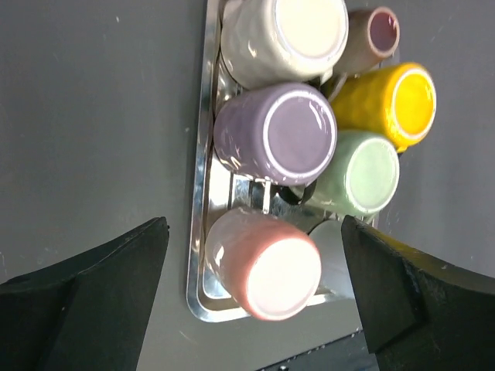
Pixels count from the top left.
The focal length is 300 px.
Input: If the gripper slid straight sideways into the yellow mug, which side of the yellow mug, as the camera sees it, would not take the hit, left or right?
A. right
B. left
Output: A
Input: Pulling the yellow mug to centre it in the picture: is the leading edge its right or left side?
A. left
B. right
Output: A
